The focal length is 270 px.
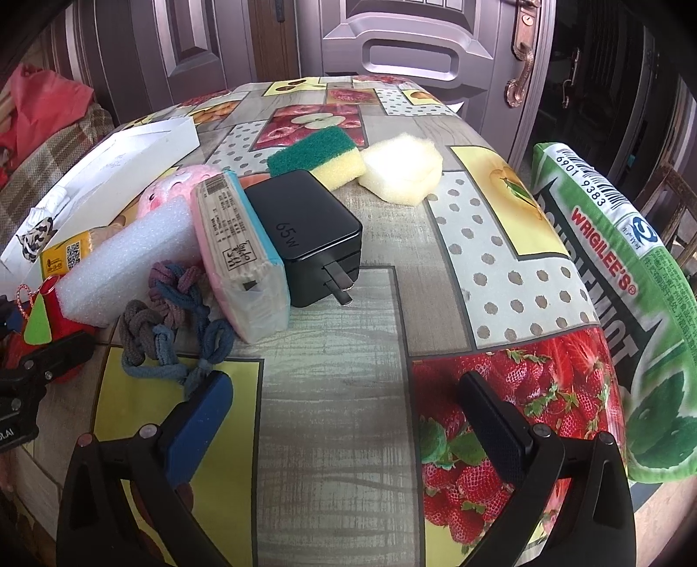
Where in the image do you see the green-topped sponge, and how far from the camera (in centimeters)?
(318, 157), 15.3 centimeters

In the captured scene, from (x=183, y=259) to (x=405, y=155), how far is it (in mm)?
165

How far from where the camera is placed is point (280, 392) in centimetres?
11.1

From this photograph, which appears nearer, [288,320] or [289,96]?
[288,320]

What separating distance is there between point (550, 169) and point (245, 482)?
1.954 ft

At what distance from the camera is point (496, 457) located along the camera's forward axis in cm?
6.8

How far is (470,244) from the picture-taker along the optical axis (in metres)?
0.159

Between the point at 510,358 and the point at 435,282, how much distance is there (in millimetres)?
59

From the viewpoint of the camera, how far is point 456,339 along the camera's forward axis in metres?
0.124

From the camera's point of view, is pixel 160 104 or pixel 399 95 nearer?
pixel 399 95

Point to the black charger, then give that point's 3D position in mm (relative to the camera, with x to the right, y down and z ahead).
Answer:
(309, 236), at (-15, -25, 113)

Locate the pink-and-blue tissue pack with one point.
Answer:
(242, 257)

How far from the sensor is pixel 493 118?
0.664 m

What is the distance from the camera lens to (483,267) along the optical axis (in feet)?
0.485

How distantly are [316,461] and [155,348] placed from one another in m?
0.084

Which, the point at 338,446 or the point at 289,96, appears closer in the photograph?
the point at 338,446

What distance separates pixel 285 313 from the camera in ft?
0.375

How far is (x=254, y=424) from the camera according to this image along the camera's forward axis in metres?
0.101

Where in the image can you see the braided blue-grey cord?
(174, 323)

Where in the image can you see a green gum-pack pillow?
(619, 279)

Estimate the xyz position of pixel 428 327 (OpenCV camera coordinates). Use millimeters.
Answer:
(41, 16, 129)

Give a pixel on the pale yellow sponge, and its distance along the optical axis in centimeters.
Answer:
[401, 172], 17.4 centimeters

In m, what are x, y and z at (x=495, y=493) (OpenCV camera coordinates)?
(0.064, 0.084, 0.077)
